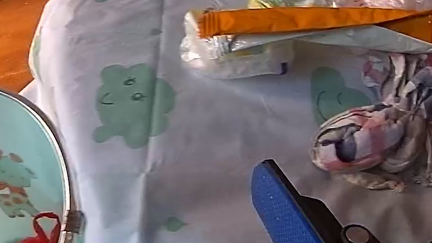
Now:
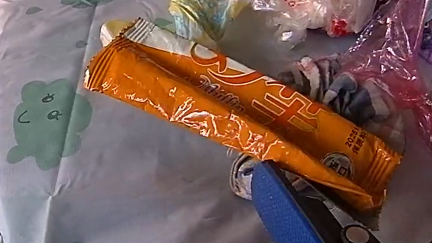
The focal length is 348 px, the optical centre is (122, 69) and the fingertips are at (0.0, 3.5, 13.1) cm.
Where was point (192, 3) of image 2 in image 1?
[271, 1]
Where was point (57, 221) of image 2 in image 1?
[151, 198]
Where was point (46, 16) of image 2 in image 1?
[117, 4]
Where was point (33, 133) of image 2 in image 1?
[118, 114]
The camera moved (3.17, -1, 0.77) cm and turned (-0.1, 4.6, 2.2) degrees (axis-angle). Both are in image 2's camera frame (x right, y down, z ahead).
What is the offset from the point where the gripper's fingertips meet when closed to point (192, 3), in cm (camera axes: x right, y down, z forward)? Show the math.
Same point in image 1: (271, 1)
Lens distortion: too large to triangulate
Depth ≈ 22.8 cm
Right of the camera ≈ 4.7 cm
Down from the camera ≈ -4.5 cm
Offset = (right, down, depth) - fingertips = (4.7, -4.5, 22.8) - (0.0, 3.5, 13.1) = (4.7, -8.0, 9.7) cm
If I closed now, would that point be between the fingertips? no
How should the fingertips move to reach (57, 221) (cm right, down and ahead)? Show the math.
Same point in image 1: (151, 198)
Lens distortion: too large to triangulate
Depth ≈ 14.1 cm
Right of the camera ≈ -2.9 cm
Down from the camera ≈ 6.7 cm
Offset = (right, down, depth) - fingertips = (-2.9, 6.7, 14.1) - (0.0, 3.5, 13.1) = (-2.9, 3.2, 1.0) cm
If I closed now, would that point be between the fingertips? no
